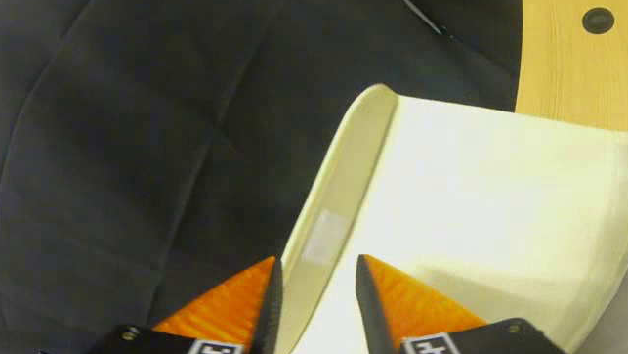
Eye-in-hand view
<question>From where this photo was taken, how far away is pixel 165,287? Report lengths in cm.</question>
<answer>Approximately 58.6 centimeters.</answer>
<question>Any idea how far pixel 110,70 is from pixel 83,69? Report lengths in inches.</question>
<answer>Approximately 2.5 inches.</answer>
